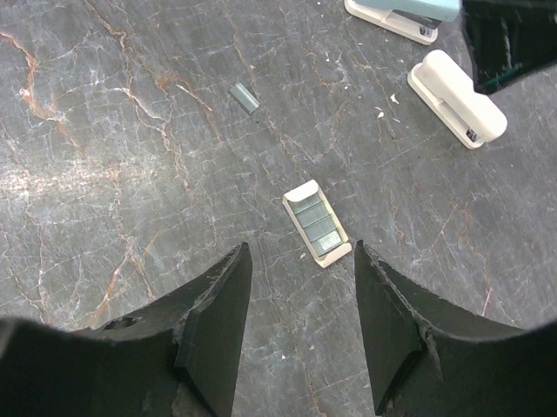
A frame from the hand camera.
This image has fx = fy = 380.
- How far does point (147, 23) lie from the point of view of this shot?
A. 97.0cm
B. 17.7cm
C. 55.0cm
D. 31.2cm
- D.
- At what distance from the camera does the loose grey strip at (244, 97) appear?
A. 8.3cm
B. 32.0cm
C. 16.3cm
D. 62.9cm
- B.
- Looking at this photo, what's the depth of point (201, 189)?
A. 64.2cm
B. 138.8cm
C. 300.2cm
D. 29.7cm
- D.
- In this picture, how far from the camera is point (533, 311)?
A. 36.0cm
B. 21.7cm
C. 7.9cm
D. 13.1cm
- A.
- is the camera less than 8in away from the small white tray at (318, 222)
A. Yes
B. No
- B.
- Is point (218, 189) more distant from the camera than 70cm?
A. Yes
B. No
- B.
